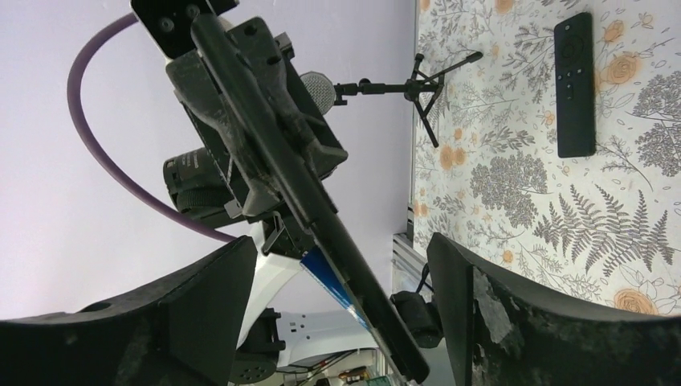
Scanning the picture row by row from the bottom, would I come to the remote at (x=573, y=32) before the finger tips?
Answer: no
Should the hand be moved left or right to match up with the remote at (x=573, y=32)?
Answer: right
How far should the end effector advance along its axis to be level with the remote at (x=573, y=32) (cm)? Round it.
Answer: 29 centimeters
